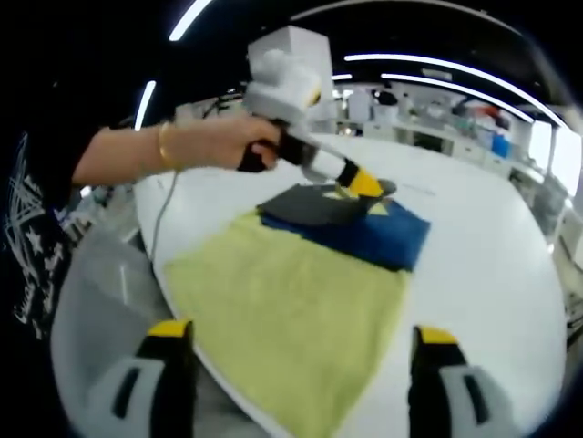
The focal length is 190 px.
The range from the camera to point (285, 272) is 0.27 meters.
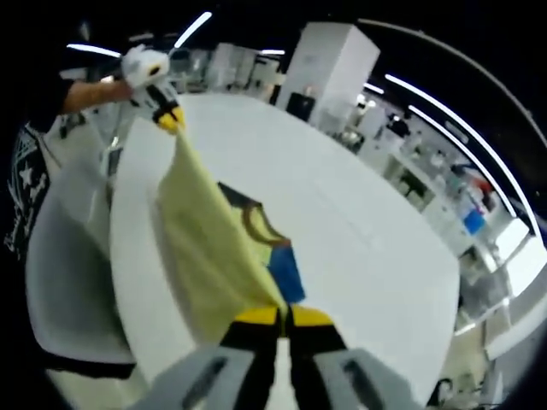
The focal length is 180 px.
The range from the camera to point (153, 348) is 0.16 meters.
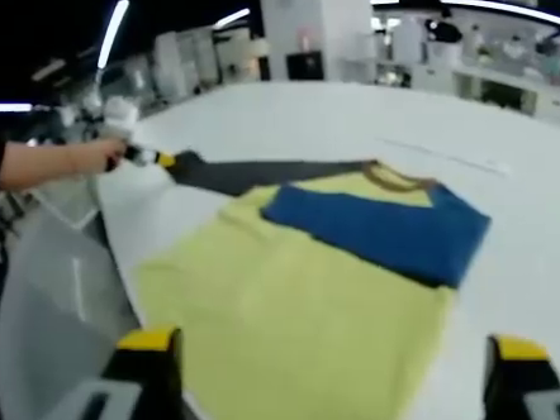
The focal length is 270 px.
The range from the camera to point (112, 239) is 0.44 meters.
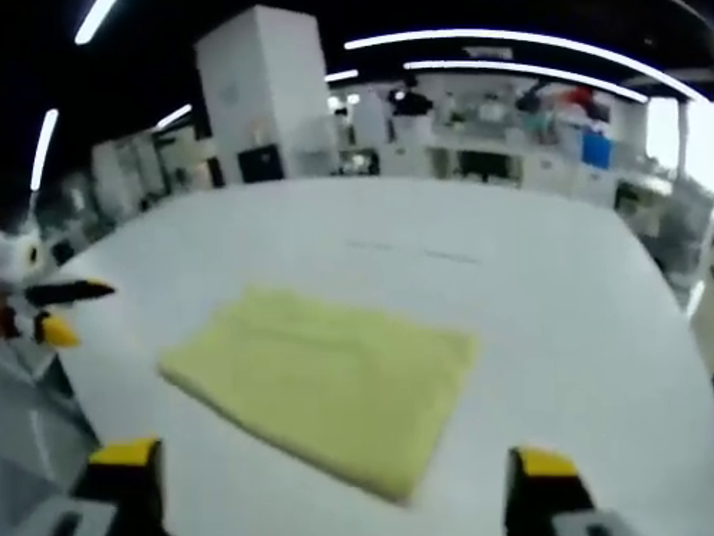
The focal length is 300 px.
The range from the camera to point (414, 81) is 4.21 meters.
